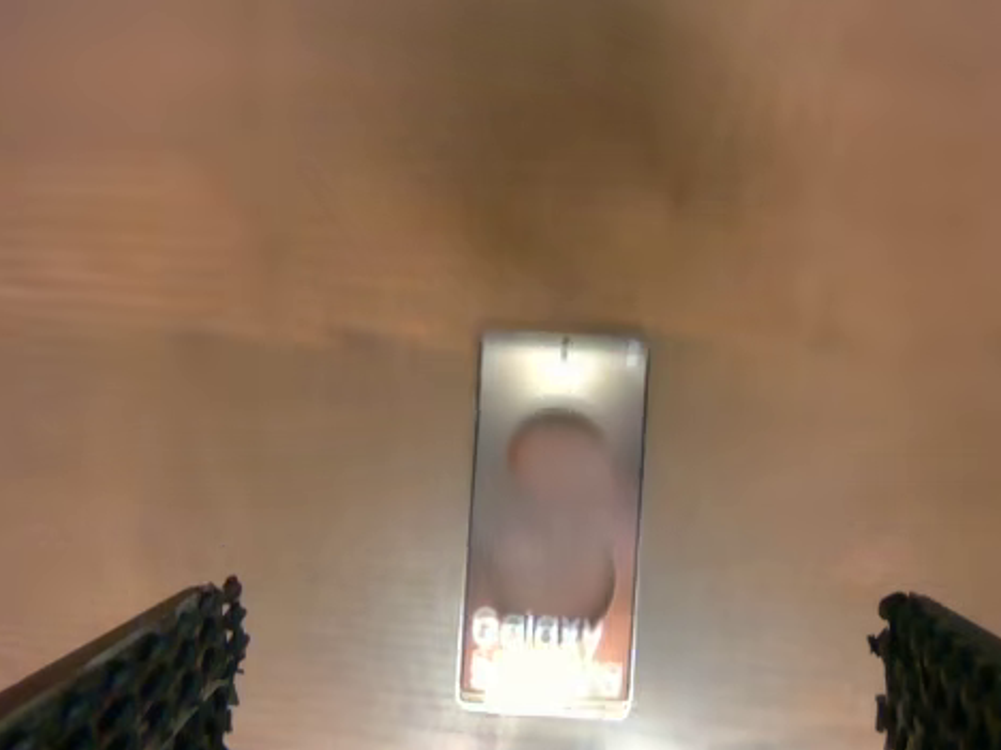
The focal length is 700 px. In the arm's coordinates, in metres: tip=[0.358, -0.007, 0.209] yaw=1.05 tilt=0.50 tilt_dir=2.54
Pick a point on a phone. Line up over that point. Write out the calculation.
Phone: at (557, 503)
Spot straight below the gripper: (551, 482)
Gap right in the image ≈ 0.002 m
Gap up in the image ≈ -0.009 m
Image right, in the arm's axes = (cos(yaw), sin(yaw)) = (cos(1.05), sin(1.05)) = (0.498, 0.867)
Image up, in the arm's axes = (-sin(yaw), cos(yaw)) = (-0.867, 0.498)
Move = gap right × image right + gap up × image up = 0.002 × (0.498, 0.867) + (-0.009) × (-0.867, 0.498) = (0.009, -0.003) m
New position = tip + move = (0.358, -0.007) + (0.009, -0.003) = (0.367, -0.010) m
Length of the move = √(0.009² + (-0.003)²) = 0.009 m
Lined up already (within 0.02 m)? 0.009 < 0.02, so yes
